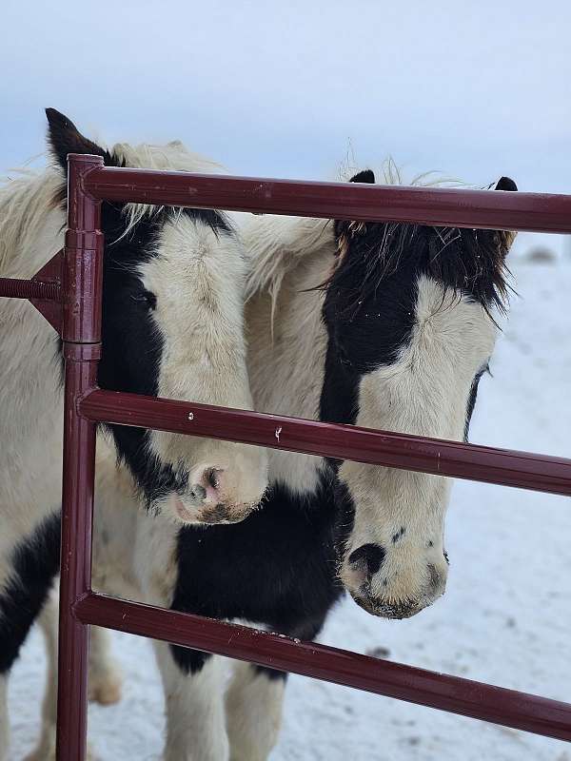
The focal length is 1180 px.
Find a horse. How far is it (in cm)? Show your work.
Location: (317, 508)
Opposite edges: (174, 760), (502, 180)
Apparent size = √((502 - 174)² + (760 - 180)²) = 666 px
True size ≈ 90.0 cm
Depth = focal length · true size / apparent size = 1180 · 90.0 / 666 = 159.5 cm
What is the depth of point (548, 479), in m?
1.077
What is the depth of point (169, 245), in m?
1.442
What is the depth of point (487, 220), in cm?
109.3
